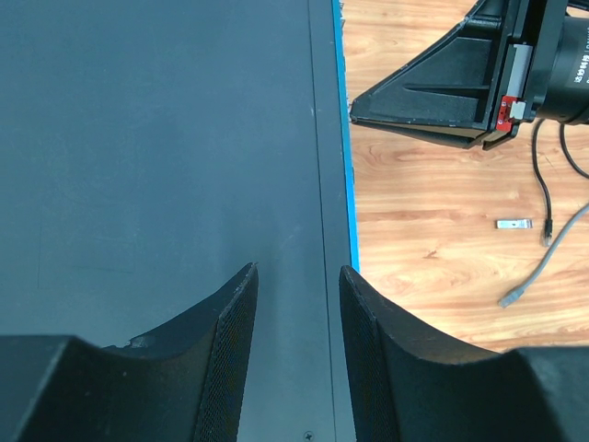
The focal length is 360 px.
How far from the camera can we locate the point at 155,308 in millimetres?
188

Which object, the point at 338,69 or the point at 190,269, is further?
the point at 338,69

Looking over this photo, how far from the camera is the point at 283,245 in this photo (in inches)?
7.99

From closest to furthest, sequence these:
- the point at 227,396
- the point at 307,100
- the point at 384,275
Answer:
the point at 227,396 → the point at 307,100 → the point at 384,275

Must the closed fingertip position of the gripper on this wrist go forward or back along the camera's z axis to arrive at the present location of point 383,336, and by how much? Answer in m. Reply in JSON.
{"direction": "back", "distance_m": 0.070}

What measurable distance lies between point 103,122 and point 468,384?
216 mm

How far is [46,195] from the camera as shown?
0.189 metres

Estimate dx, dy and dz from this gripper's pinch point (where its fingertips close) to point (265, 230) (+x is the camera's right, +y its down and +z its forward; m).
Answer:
(-0.019, -0.017, 0.054)

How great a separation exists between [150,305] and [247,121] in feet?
0.380

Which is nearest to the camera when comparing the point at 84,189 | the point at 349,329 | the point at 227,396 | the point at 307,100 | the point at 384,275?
the point at 227,396

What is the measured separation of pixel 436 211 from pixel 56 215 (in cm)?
50.5

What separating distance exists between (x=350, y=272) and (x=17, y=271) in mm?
169

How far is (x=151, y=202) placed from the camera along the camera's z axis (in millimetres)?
196

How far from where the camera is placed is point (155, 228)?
0.194m

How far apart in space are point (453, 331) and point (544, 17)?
0.455 metres

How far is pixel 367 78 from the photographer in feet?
1.887

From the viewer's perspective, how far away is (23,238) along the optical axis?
18.4cm

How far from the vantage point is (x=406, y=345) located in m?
0.072

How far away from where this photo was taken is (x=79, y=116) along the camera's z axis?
197 mm

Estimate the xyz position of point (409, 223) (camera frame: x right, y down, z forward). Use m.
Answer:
(0.166, -0.001, 0.551)

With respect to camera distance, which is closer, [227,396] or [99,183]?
[227,396]

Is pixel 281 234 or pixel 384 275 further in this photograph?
pixel 384 275

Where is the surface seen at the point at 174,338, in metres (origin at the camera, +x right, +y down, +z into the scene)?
(-0.027, 0.024, 0.075)

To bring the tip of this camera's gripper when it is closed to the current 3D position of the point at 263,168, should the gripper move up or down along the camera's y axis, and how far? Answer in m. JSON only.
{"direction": "up", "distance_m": 0.053}

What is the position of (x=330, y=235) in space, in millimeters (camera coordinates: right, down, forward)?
(17, 7, 208)

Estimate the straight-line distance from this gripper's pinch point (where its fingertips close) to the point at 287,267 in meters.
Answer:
0.053

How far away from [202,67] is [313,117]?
72 mm
